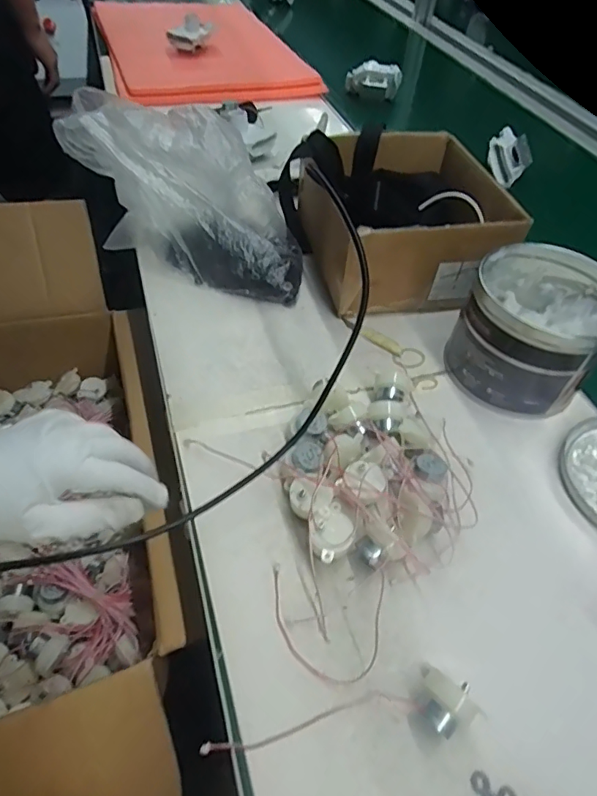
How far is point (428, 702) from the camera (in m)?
0.267
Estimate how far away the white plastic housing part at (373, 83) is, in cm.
91.0
